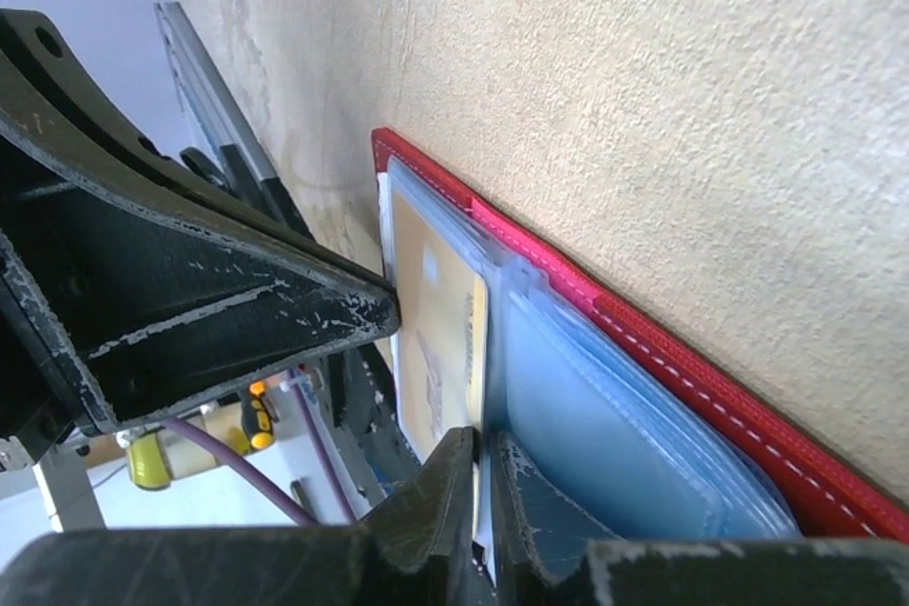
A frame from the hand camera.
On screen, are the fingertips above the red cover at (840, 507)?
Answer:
yes
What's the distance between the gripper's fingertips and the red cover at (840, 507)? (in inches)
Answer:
3.5 in
